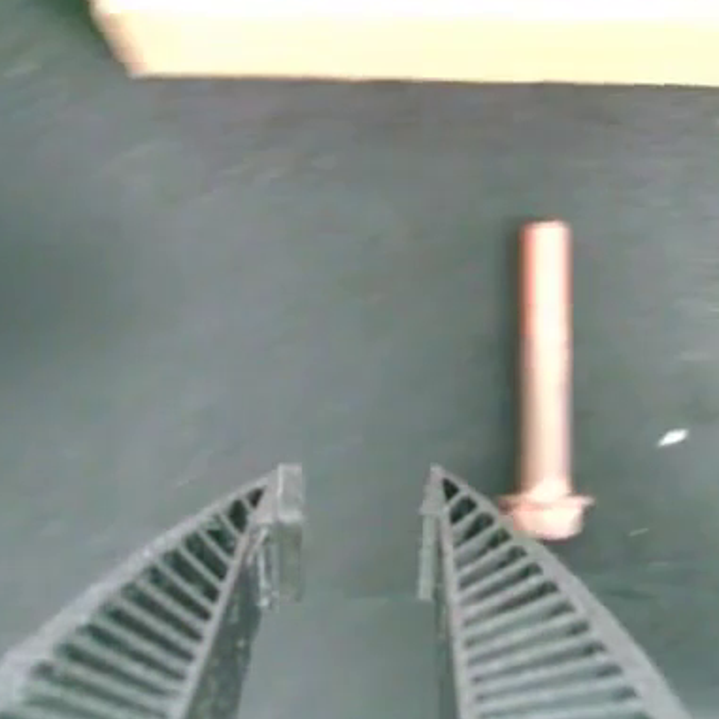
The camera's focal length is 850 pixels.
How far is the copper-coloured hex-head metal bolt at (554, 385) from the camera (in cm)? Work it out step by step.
Real size ≈ 7.4 cm
Edge pixels: (544, 536), (566, 229)
Size in the image = √((566 - 544)² + (536 - 229)²) = 308 px
Distance = focal length · real size / size in the image = 850 · 7.4 / 308 = 20.4 cm
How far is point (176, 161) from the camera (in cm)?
20.3
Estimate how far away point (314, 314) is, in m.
0.204
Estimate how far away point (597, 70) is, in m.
0.198
